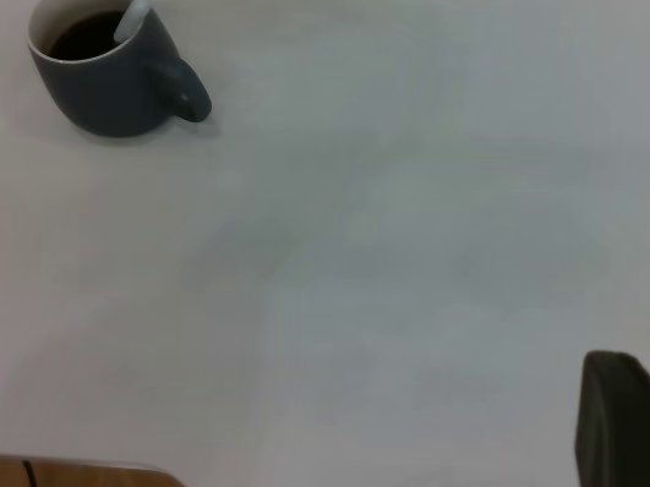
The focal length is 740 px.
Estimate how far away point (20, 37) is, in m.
0.682
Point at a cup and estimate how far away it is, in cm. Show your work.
Pixel: (120, 92)
Opposite edges: (56, 102), (166, 30)
Size in pixels = √((166 − 56)² + (102 − 30)²) = 131 px
Physical size ≈ 10.7 cm
Distance = focal length × physical size ÷ size in pixels = 740 × 10.7 ÷ 131 = 60.4 cm
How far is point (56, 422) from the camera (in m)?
0.517
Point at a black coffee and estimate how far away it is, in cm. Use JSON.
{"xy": [88, 39], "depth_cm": 59.1}
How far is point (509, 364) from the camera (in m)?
0.543
